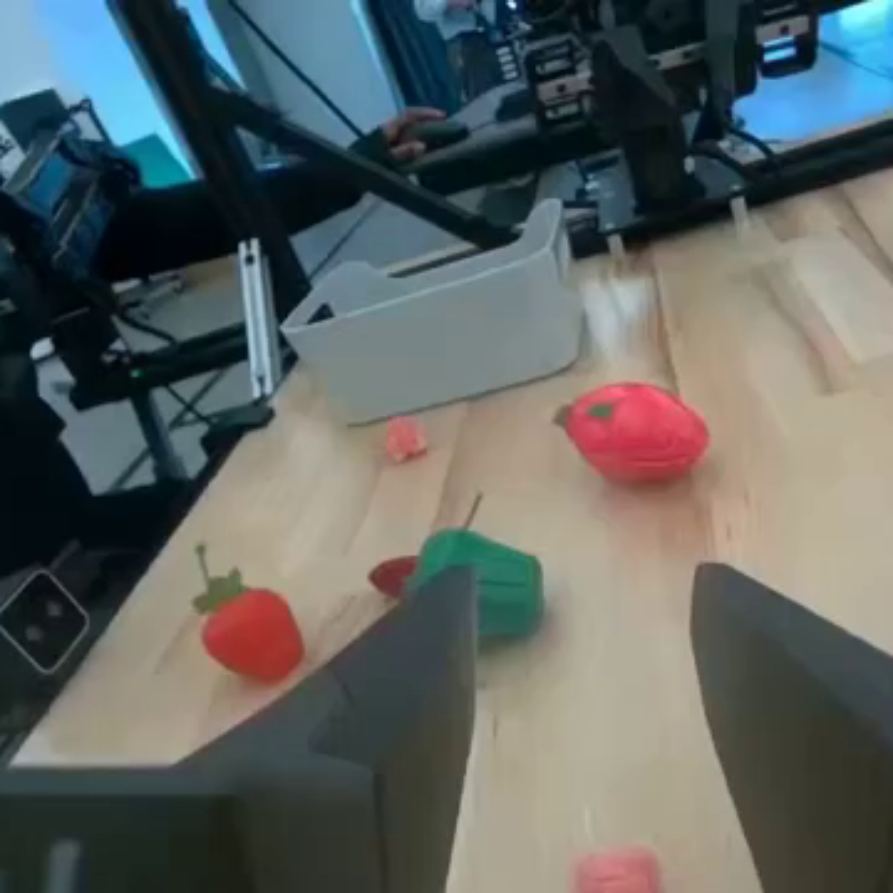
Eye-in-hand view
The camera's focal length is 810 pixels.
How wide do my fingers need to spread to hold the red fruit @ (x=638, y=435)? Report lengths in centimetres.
Maybe 5.6 cm.
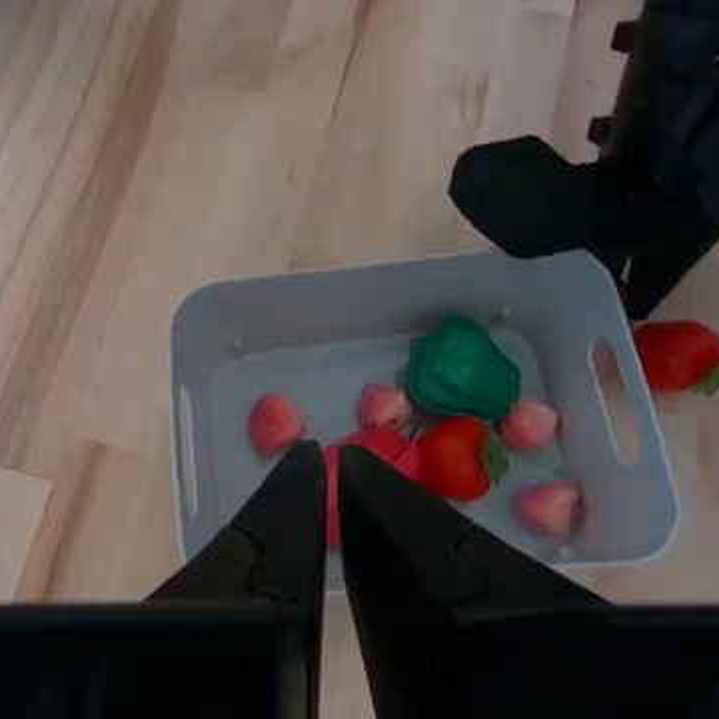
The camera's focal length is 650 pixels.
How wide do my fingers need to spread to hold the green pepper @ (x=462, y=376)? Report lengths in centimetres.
Maybe 5.5 cm.
